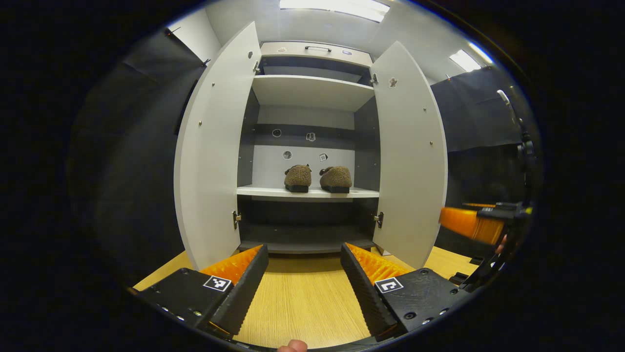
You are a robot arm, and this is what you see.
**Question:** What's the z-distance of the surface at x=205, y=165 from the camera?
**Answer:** Its depth is about 25.6 cm.

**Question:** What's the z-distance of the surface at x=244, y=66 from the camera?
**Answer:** Its depth is about 32.5 cm.

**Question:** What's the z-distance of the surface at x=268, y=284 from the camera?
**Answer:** Its depth is about 36.9 cm.

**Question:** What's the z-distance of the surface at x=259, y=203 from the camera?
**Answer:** Its depth is about 66.3 cm.

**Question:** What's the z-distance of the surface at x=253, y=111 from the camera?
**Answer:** Its depth is about 56.6 cm.

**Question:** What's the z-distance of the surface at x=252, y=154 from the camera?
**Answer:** Its depth is about 65.6 cm.

